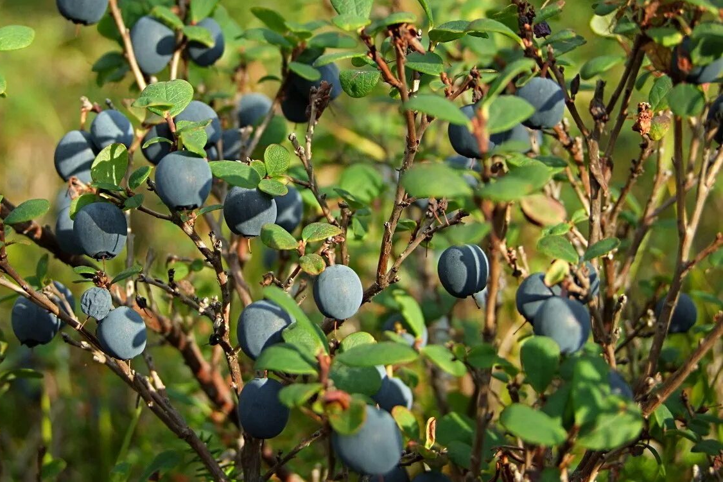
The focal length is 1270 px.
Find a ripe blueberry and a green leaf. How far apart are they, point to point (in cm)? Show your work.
Ripe blueberry: at (371, 445), depth ≈ 19.6 cm
Green leaf: at (377, 354), depth ≈ 19.4 cm
Offset across the image ≈ 1.4 cm
Depth offset = 19.6 − 19.4 = 0.2 cm
Total distance = √(offset across the image² + depth offset²) = √(1.4² + 0.2²) = 1.4 cm
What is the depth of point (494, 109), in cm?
19.7
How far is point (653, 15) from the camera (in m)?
0.22
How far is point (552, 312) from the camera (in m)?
0.21
